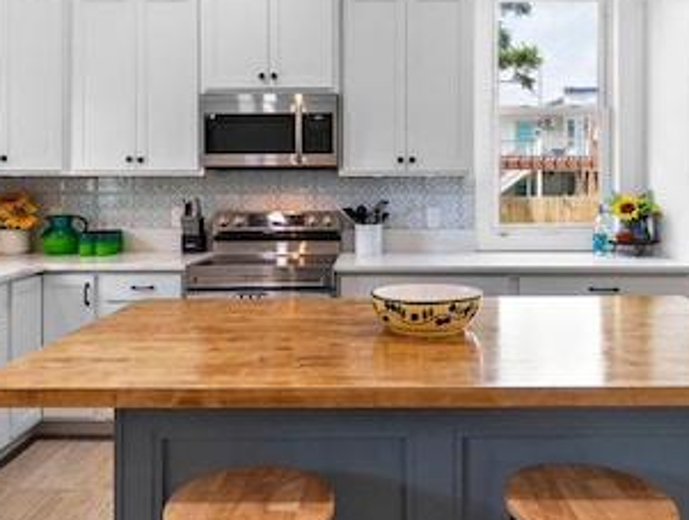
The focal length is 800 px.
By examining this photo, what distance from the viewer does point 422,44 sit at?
4445mm

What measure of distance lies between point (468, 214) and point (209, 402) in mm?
3579

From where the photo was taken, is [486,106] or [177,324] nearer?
[177,324]

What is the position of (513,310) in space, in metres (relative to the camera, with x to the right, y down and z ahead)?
(0.49, 0.15, 2.48)

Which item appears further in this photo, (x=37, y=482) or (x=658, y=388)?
(x=37, y=482)

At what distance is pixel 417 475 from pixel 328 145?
2830 millimetres

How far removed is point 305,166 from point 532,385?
307 centimetres

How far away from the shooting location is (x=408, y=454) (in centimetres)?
182

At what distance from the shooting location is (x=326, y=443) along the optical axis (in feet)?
5.91

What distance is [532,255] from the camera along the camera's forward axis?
473 cm

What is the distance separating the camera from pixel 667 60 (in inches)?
181

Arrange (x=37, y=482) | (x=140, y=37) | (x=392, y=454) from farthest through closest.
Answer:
1. (x=140, y=37)
2. (x=37, y=482)
3. (x=392, y=454)

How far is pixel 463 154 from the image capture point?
4520mm

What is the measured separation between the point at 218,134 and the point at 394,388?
3.13m

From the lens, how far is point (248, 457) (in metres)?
1.78

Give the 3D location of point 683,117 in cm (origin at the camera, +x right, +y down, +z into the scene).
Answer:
(172, -74, 443)

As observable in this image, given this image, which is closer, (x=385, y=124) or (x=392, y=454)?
(x=392, y=454)

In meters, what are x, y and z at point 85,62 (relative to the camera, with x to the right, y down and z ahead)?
(-1.45, -1.11, 4.30)

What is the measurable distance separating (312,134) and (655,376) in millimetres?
3054

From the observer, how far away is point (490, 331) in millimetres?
2113

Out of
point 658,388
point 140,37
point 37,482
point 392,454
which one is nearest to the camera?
point 658,388

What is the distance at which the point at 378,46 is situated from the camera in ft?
14.5

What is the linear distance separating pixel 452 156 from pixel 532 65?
2.84 feet
